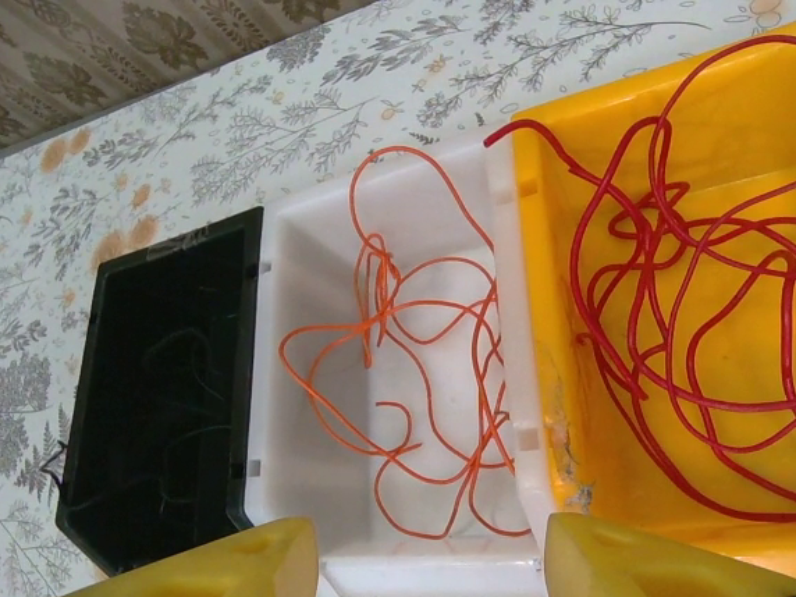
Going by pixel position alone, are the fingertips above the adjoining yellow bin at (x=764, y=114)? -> No.
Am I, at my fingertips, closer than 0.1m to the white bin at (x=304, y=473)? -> No.
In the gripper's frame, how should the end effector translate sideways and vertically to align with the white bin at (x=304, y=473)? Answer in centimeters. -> Go 5.1cm to the left and 7.9cm down.
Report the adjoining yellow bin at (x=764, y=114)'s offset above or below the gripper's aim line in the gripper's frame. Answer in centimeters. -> It's 6.1cm up.
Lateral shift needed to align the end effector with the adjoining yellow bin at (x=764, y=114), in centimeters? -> Looks like 12.3cm to the right.
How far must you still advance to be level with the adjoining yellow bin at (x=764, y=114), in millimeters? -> Looks like 140mm.
